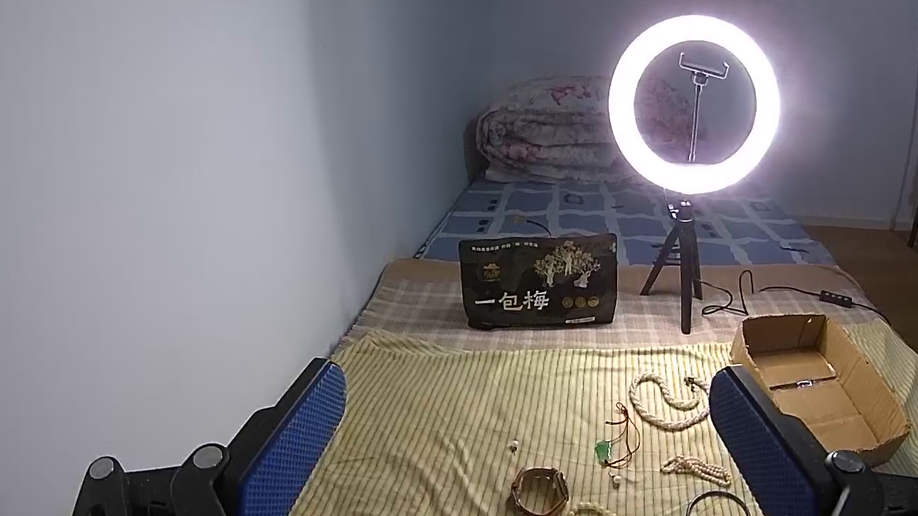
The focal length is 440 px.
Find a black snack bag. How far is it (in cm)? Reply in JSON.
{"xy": [539, 289], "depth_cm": 66.5}
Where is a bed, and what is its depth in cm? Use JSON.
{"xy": [408, 474], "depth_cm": 42.3}
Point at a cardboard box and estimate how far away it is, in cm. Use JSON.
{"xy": [824, 396], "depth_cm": 46.9}
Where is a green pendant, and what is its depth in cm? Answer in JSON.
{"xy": [603, 452], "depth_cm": 44.8}
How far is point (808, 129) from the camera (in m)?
1.71
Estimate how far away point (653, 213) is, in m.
1.18
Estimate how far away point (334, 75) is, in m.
0.61
